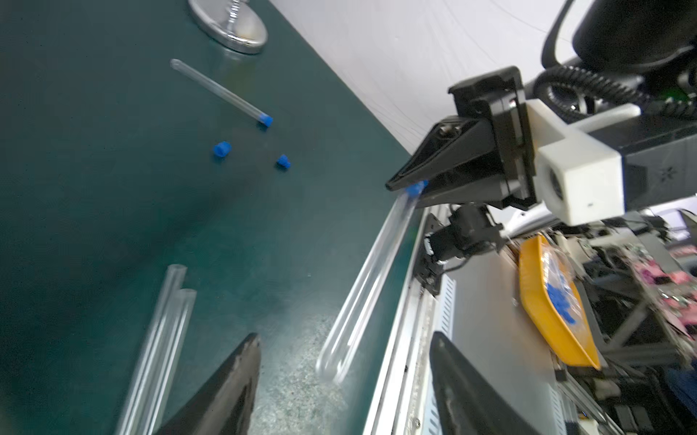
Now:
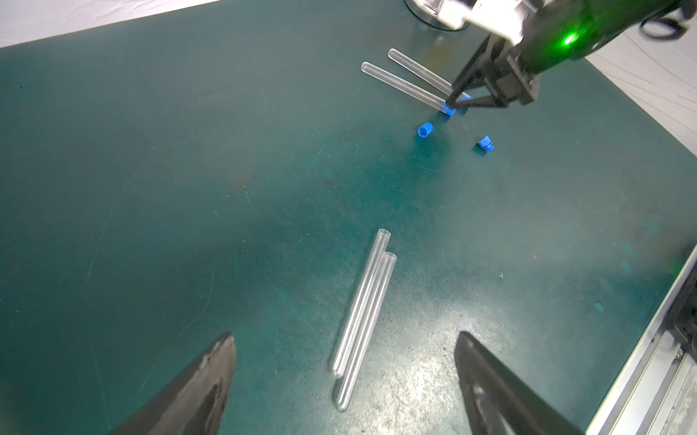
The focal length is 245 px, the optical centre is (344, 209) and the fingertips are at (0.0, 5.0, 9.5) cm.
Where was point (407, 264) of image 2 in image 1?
[213, 295]
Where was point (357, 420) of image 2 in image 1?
out of view
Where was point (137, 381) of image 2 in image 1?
out of view
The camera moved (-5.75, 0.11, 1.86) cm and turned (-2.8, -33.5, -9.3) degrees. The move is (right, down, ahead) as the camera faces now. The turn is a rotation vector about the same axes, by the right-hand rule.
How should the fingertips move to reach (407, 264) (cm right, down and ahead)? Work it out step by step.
Same point in image 1: (213, 295)
Lens distortion: small
Corrected for the turn = (213, 295) rotated by (2.8, 33.5, 9.3) degrees = (358, 263)
Parallax in x = 358 − 407 = -49 px
Pixels from centre = 358 − 344 = 14 px
Depth = (focal length × move right − pixels from centre × move ahead) ÷ parallax = (245 × (-5.75) − 14 × 1.86) ÷ (-49) = (-1408.75 − 26.04) ÷ (-49) = -1434.79 ÷ (-49) = 29.3 cm
Right of the camera ≈ 7.6 cm
Down from the camera ≈ 6.2 cm
From the fingertips = (right, down, depth) − fingertips = (7.6, 6.2, 29.3) − (0.0, 5.0, 9.5) = (7.6, 1.2, 19.8) cm
Would the fingertips close on that exact spot? no
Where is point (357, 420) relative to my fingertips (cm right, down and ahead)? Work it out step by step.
Same point in image 1: out of view, so can't triangulate
Estimated depth ≈ 23.0 cm
Right of the camera ≈ 1.2 cm
Down from the camera ≈ 18.6 cm
From the fingertips = (right, down, depth) − fingertips = (1.2, 18.6, 23.0) − (0.0, 5.0, 9.5) = (1.2, 13.6, 13.5) cm
Would the fingertips close on that exact spot? no
